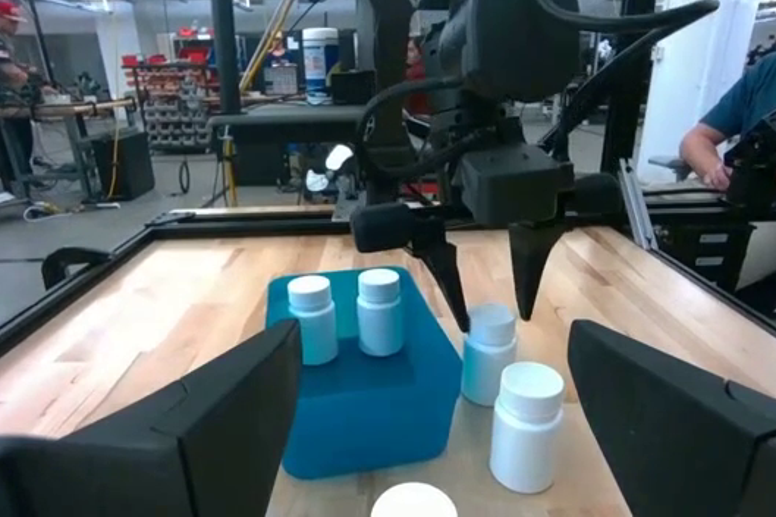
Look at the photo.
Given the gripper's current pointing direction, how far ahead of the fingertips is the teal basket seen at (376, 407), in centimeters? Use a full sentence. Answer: To be level with the teal basket seen at (376, 407), the gripper must still advance 14.1 centimeters.
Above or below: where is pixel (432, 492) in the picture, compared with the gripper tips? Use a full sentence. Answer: In the picture, pixel (432, 492) is below the gripper tips.
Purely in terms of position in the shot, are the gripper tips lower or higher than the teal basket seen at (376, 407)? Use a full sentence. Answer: In the shot, the gripper tips appear higher than the teal basket seen at (376, 407).
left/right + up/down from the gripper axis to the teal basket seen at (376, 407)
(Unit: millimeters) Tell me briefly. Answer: Shift 22 millimeters to the left and 127 millimeters down.
